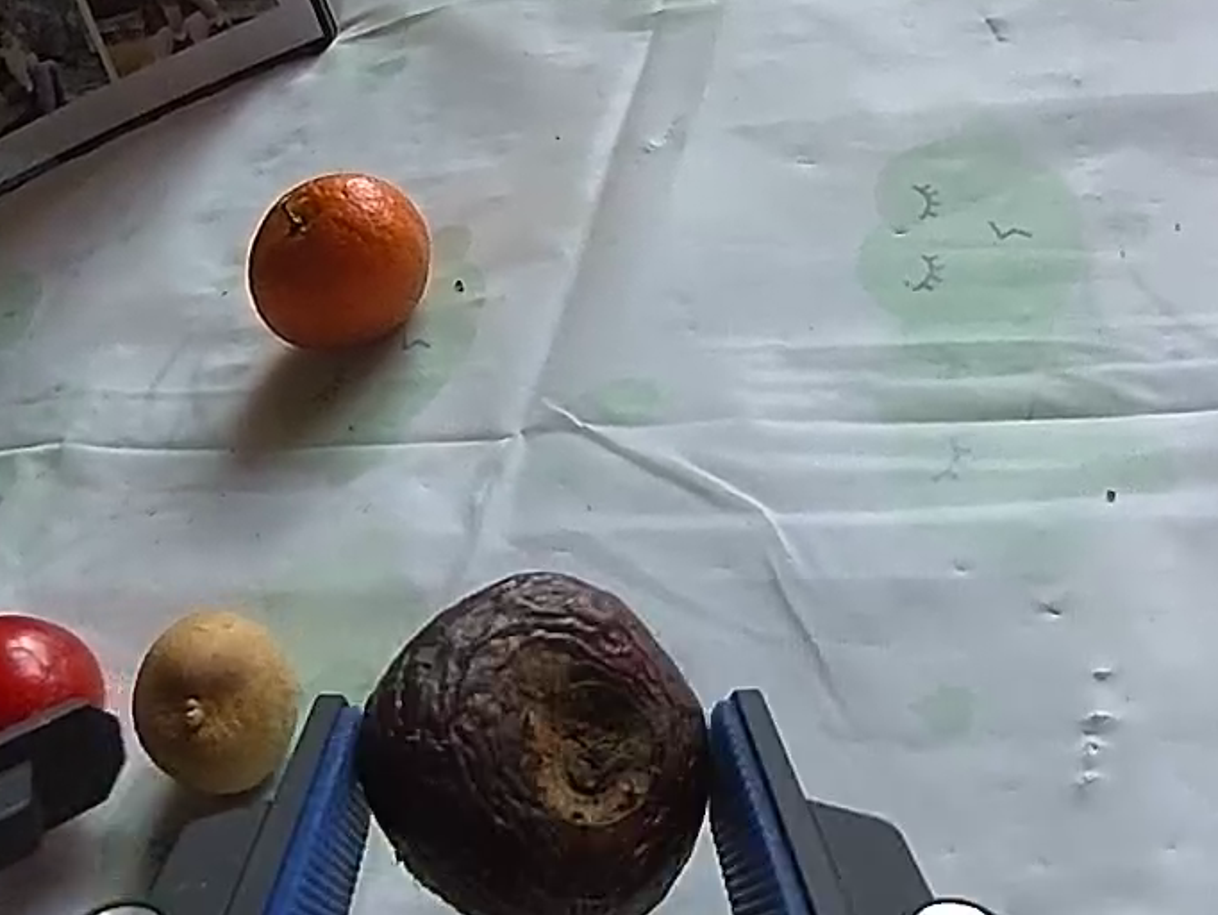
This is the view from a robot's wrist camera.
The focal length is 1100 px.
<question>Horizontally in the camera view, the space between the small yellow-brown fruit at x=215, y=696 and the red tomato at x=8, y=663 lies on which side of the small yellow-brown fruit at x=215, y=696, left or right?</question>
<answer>left</answer>
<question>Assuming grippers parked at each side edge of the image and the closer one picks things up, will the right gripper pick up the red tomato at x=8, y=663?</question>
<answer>no</answer>
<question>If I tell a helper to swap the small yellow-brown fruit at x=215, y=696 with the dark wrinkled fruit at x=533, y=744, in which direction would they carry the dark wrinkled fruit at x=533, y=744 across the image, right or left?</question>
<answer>left</answer>
